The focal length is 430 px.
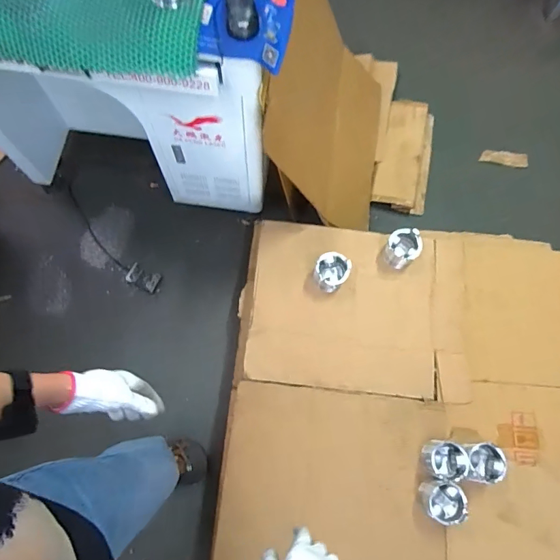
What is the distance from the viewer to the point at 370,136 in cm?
162.0

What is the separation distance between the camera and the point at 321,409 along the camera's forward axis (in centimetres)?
118.0

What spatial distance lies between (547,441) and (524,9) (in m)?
1.845

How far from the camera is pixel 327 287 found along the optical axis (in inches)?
49.11

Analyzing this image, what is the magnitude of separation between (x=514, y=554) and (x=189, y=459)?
2.991 ft

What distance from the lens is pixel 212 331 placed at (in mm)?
1424

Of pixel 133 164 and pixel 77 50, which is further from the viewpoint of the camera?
pixel 133 164

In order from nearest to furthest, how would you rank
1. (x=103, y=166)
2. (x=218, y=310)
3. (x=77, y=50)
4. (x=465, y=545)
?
(x=77, y=50) < (x=465, y=545) < (x=218, y=310) < (x=103, y=166)

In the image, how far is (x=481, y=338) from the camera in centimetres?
123.6

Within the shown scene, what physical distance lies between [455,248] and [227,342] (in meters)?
0.781

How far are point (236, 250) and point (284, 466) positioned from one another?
27.73 inches

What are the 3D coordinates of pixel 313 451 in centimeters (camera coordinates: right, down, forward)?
(8.9, 46.1, 115.2)

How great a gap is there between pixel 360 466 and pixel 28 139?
1.541 meters

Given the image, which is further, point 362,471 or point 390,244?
point 390,244

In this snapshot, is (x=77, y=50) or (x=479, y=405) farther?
(x=479, y=405)

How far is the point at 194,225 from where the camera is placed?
153.5cm

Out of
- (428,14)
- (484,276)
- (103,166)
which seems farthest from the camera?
(428,14)

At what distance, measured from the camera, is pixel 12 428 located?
1.758 feet

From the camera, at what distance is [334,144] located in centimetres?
146.8

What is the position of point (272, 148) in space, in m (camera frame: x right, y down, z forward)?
(-0.020, -0.333, 1.088)

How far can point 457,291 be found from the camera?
1.281 metres

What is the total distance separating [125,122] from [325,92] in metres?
0.732

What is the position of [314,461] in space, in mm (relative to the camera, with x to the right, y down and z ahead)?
(92, 484, 1143)
